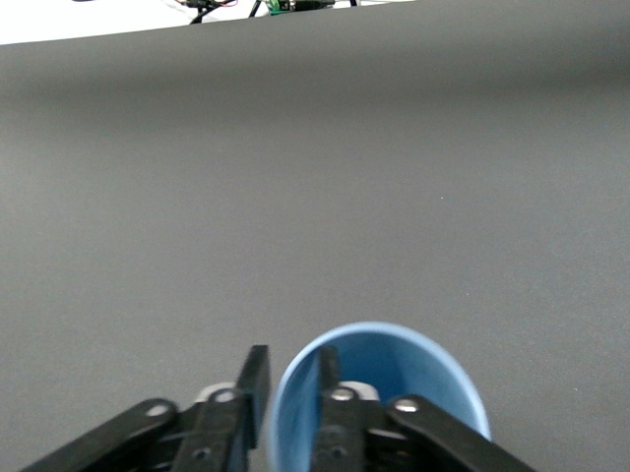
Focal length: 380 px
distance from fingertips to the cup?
45 millimeters
